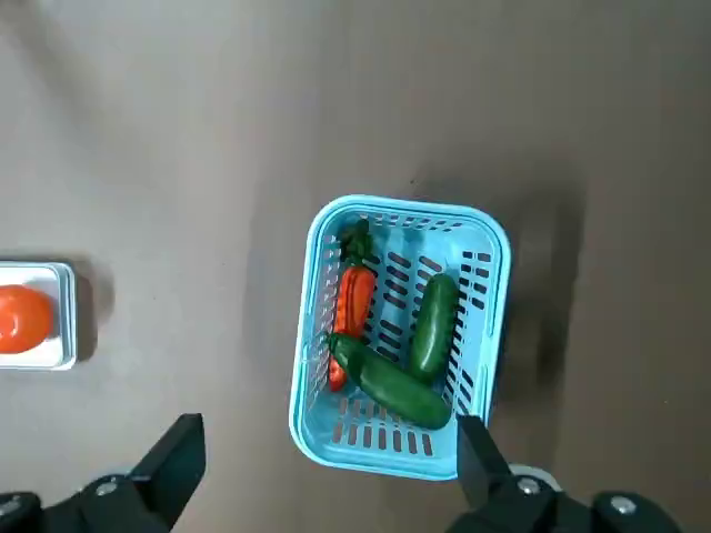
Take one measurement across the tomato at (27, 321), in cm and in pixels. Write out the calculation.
Actual size ≈ 7.8 cm
Opposite edges: (27, 287), (27, 350)
Size in the image = 350 - 287 = 63 px
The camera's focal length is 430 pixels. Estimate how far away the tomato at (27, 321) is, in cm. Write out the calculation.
Depth = focal length × actual size / size in the image = 430 × 7.8 / 63 = 53.2 cm
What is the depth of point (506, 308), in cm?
56.9
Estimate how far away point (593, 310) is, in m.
0.56
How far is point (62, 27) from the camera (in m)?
0.58
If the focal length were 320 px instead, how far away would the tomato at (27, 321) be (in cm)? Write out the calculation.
Depth = focal length × actual size / size in the image = 320 × 7.8 / 63 = 39.6 cm
